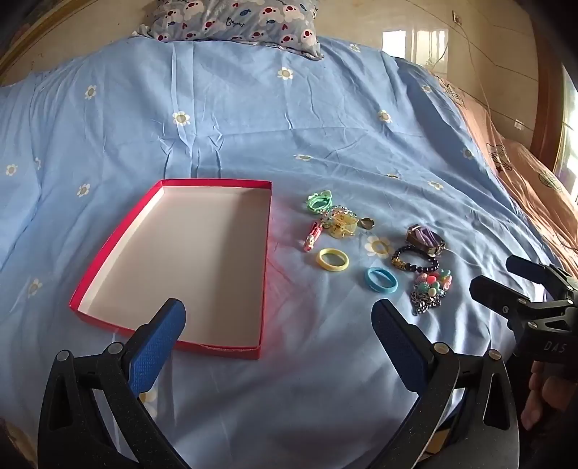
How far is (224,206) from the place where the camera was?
35.2cm

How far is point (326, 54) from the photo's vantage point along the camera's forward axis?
519mm

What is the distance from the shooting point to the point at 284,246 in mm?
282

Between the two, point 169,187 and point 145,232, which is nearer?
point 145,232

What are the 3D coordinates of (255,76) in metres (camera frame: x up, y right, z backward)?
(0.448, -0.064, -0.501)

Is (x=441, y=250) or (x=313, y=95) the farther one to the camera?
(x=313, y=95)

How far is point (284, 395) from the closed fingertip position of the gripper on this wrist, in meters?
0.089

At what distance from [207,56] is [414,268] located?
0.683 metres

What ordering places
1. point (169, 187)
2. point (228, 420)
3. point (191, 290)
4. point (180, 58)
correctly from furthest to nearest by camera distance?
point (180, 58), point (169, 187), point (191, 290), point (228, 420)

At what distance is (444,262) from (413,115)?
634 millimetres

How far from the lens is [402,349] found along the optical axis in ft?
0.235

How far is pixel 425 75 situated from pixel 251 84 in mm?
718

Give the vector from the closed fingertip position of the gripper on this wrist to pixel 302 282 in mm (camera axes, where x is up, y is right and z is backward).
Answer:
(-14, 26, -103)

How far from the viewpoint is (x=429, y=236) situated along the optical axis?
10.65 inches

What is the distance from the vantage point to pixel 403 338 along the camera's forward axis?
0.073 metres

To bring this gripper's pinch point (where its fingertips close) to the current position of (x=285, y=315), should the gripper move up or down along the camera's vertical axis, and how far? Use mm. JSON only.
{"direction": "down", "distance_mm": 40}

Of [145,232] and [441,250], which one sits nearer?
[441,250]

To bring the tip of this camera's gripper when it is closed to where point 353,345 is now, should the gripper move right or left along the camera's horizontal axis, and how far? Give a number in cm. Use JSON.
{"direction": "right", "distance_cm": 6.6}

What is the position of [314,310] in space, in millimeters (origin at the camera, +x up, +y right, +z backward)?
(-70, 34, -205)

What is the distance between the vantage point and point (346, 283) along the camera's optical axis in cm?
22.7

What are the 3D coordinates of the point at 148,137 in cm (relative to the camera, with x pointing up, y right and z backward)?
(25.2, -32.9, -45.4)

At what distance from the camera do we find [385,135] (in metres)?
0.566

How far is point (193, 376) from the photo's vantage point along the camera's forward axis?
0.152 m

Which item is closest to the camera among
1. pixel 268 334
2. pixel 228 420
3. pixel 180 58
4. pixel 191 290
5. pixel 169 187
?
pixel 228 420

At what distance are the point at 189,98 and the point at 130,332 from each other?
55.4 centimetres

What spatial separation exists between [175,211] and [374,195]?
343 mm

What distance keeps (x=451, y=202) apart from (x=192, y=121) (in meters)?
0.627
